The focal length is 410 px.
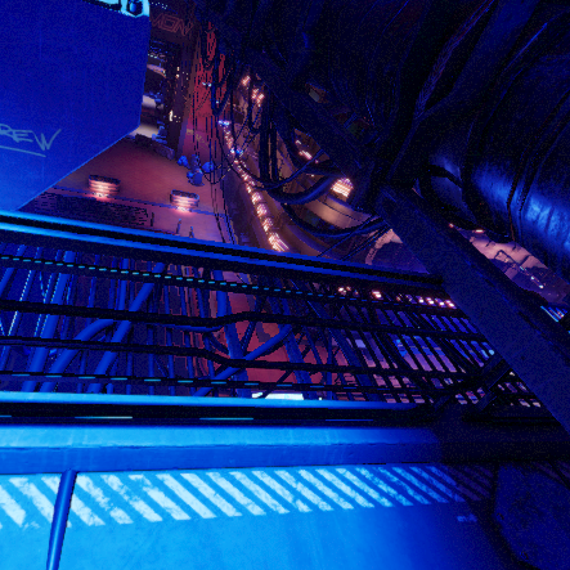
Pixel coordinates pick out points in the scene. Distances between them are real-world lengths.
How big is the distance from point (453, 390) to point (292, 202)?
15.2ft

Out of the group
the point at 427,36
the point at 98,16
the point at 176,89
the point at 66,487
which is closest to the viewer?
the point at 66,487

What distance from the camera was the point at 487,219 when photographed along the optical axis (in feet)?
9.86

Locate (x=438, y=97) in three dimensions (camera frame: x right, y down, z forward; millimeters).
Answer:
(916, -1139, 2706)

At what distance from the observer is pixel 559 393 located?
1.68 metres

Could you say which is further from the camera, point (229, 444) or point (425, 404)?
point (425, 404)

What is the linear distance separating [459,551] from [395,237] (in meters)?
19.9

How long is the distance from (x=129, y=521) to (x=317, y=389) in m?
1.32

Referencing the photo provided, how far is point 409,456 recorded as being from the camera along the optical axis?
304 cm

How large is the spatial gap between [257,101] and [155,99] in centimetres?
3080

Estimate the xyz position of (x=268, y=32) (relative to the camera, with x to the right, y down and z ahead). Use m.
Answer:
(-0.30, -3.87, 6.62)

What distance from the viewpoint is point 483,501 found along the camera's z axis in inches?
119

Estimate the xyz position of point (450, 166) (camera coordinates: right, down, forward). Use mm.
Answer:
(1041, -746, 2809)

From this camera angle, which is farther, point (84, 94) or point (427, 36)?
point (84, 94)

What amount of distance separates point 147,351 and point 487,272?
175 cm

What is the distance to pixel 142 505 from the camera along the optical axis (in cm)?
213

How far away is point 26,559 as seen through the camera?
175 centimetres

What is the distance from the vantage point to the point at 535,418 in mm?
3668

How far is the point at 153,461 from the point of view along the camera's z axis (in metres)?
2.29

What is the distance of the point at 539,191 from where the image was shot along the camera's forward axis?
2246mm

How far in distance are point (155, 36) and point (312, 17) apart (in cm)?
3719

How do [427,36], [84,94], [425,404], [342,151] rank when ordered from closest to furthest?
[427,36] < [425,404] < [342,151] < [84,94]
